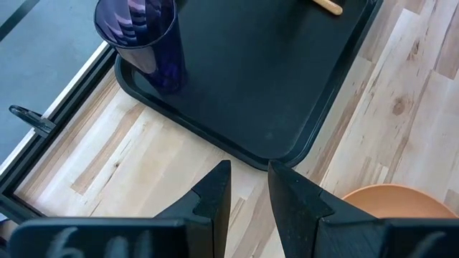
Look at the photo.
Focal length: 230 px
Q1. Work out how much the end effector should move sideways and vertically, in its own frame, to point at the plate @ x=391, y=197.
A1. Right: 23.2 cm; down: 15.9 cm.

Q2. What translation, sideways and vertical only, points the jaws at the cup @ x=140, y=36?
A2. Left: 10.6 cm; up: 6.6 cm.

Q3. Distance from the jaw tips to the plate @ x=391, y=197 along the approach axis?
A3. About 19.8 cm.

